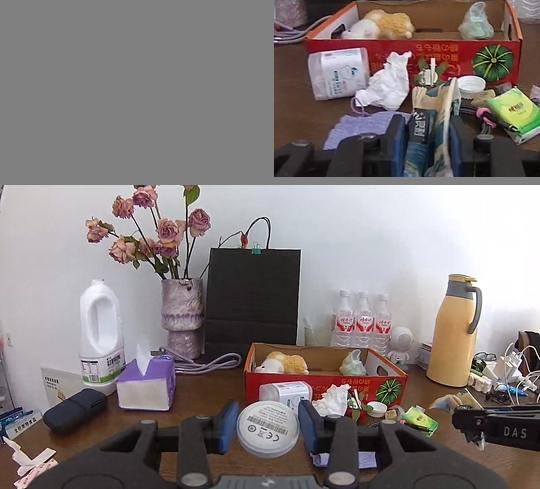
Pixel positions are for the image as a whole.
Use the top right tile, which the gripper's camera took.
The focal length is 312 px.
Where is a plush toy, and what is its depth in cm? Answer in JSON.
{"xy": [383, 23], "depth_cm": 59.0}
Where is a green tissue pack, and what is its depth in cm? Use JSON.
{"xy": [516, 114], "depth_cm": 33.2}
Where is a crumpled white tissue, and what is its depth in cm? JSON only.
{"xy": [388, 82], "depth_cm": 39.1}
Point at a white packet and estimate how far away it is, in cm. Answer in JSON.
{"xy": [338, 74], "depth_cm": 40.8}
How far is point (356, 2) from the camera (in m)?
0.66
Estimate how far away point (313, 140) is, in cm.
34.4
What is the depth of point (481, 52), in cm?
42.2
